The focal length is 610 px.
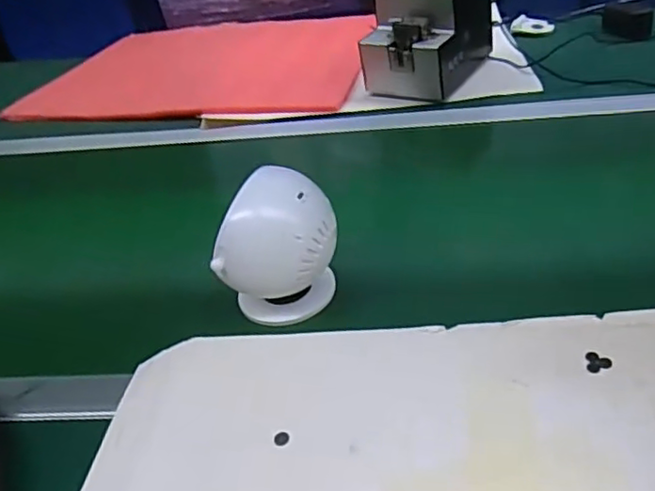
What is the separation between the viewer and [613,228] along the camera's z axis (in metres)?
1.081

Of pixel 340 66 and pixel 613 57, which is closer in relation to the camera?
pixel 613 57

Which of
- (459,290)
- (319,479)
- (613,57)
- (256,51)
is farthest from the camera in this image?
(459,290)

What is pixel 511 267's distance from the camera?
1.189m

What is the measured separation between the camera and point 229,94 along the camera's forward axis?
0.964 m

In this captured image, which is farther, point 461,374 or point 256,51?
point 256,51

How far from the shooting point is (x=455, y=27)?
0.811 meters

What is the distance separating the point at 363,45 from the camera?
84.7cm

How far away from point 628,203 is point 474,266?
0.319 metres

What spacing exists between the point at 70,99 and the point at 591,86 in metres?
0.796

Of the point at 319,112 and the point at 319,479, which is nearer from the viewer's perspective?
the point at 319,479

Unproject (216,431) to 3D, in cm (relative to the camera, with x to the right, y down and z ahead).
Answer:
(-7.6, 13.2, 45.0)

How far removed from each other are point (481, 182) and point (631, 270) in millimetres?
331

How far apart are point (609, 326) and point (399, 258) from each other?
0.829 m

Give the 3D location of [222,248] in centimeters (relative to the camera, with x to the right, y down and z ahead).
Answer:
(-7.9, 0.2, 48.8)

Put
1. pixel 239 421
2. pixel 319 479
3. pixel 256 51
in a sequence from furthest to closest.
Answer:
pixel 256 51
pixel 239 421
pixel 319 479

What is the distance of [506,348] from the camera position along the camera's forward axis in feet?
1.490

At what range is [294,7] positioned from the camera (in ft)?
3.973

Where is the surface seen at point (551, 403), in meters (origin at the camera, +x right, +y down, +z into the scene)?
(0.158, 0.111, 0.415)

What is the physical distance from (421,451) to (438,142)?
2.941 feet

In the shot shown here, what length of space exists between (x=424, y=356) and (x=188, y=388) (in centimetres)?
18.1

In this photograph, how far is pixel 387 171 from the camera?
125.9 cm

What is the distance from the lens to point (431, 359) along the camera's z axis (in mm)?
458
